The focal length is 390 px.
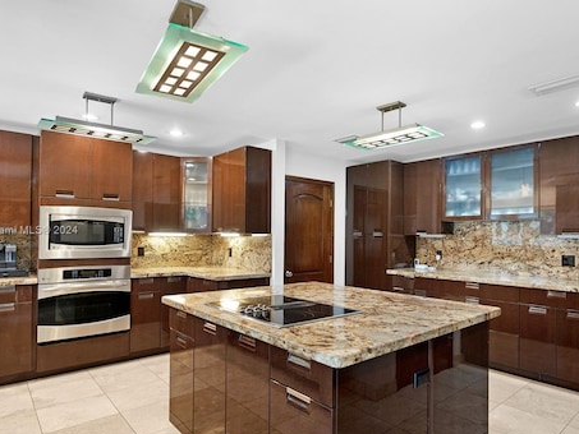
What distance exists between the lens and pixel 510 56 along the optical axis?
2252 mm

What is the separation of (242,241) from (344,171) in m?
1.82

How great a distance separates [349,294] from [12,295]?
306cm

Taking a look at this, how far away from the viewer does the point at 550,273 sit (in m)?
3.96

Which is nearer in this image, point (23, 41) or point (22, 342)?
point (23, 41)

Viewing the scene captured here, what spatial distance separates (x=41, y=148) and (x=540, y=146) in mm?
4891

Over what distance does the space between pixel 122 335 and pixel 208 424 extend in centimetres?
237

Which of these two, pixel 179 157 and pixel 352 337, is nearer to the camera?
pixel 352 337

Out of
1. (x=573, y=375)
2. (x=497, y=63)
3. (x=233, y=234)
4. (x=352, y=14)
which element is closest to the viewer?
(x=352, y=14)

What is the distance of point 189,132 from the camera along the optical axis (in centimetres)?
425

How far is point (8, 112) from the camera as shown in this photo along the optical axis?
3726 mm

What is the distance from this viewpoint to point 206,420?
2226mm

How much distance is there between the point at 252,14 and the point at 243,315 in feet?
4.94

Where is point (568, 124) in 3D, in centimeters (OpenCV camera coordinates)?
(262, -87, 347)

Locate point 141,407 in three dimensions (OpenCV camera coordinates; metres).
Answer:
(-1.15, 1.50, 3.11)

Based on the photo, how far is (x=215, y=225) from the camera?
190 inches

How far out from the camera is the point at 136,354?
14.1 ft

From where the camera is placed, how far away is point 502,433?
254cm

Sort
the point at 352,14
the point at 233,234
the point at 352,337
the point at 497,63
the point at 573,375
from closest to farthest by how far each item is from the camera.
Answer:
1. the point at 352,337
2. the point at 352,14
3. the point at 497,63
4. the point at 573,375
5. the point at 233,234

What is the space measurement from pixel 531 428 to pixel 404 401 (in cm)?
166

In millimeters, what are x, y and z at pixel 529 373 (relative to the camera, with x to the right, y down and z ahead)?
(2280, 1485, 3452)

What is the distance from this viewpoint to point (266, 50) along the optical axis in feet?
7.66

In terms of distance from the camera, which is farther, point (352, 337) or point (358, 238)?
point (358, 238)
